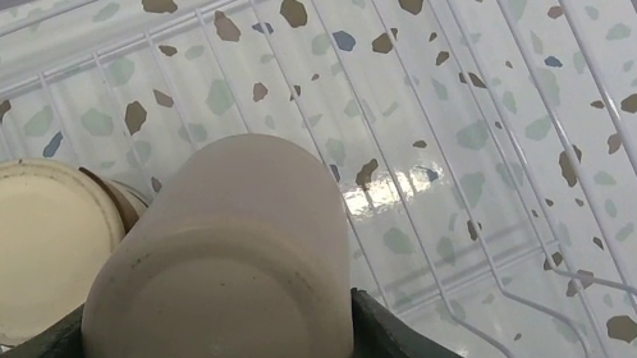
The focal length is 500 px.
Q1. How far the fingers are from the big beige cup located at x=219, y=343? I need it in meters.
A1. 0.038 meters

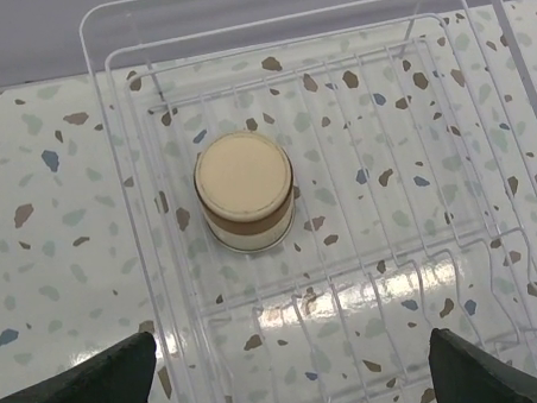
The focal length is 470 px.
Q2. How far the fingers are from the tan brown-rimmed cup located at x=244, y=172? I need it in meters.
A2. 0.190 meters

